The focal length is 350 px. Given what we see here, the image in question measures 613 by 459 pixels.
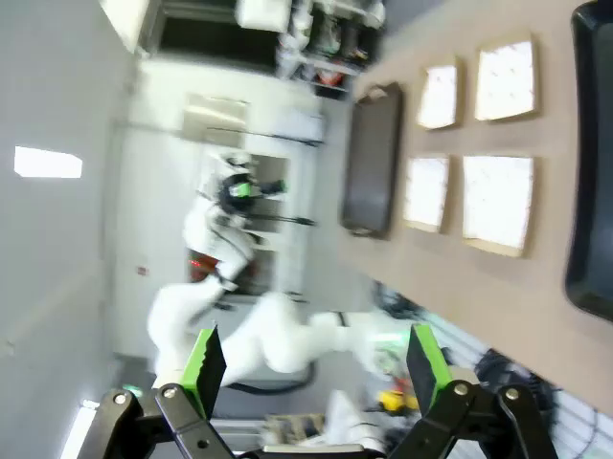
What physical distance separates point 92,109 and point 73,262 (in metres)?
1.46

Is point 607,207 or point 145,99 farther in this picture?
point 145,99

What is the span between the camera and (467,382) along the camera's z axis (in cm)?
9.3

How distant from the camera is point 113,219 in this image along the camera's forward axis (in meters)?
3.70

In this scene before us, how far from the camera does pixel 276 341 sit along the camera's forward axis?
84.0cm

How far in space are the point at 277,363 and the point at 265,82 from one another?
3899 mm

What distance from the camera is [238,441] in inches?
150.00

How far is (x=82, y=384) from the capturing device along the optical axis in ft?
9.29

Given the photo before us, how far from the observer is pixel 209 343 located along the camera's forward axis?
12.3 centimetres

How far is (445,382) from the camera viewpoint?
0.09 metres

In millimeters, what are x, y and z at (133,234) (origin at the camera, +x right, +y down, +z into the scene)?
(-2098, -39, 3843)

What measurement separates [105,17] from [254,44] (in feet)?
6.53

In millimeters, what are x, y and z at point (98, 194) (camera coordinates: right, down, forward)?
(-2237, -465, 3235)

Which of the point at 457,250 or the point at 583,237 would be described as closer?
the point at 583,237

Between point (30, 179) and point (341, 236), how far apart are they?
221.8 cm

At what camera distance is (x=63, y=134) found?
2248 mm

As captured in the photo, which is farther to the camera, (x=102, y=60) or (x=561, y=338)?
(x=102, y=60)

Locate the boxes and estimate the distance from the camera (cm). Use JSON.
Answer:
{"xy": [498, 205], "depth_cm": 47.5}
